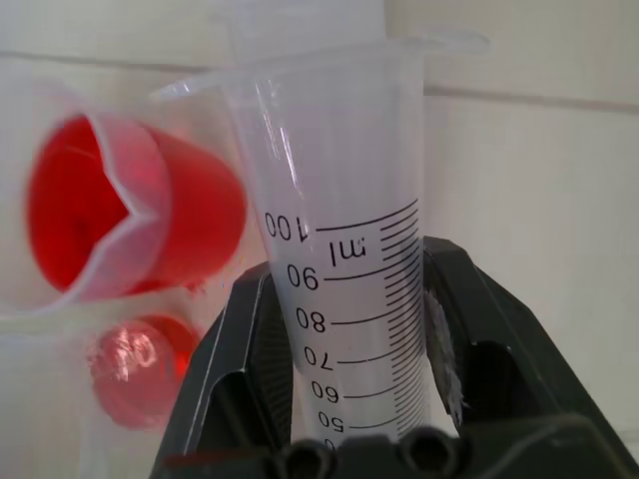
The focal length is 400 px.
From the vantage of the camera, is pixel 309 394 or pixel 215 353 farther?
pixel 309 394

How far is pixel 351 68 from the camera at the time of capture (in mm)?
63

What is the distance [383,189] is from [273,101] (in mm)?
24

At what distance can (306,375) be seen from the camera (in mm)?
87

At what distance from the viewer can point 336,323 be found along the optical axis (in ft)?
0.252

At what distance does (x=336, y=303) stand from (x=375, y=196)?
0.022m

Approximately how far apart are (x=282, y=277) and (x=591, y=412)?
56mm

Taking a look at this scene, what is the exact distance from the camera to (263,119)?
0.067 meters

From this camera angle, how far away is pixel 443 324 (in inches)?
2.71

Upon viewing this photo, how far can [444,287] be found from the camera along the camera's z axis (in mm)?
70

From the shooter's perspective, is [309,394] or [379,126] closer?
[379,126]

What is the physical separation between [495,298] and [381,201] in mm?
25

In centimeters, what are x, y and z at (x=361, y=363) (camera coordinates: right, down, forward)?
(1.0, 2.6, 8.1)

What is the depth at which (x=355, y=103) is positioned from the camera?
0.211ft

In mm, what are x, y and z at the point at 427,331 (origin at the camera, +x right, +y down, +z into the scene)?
(24, 20, 84)

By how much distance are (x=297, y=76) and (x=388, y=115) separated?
0.054 feet

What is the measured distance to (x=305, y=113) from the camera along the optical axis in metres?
0.065

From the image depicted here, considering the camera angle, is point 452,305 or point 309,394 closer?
point 452,305

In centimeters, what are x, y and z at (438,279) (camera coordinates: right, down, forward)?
(2.3, 0.8, 7.3)

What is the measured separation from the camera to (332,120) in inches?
2.54
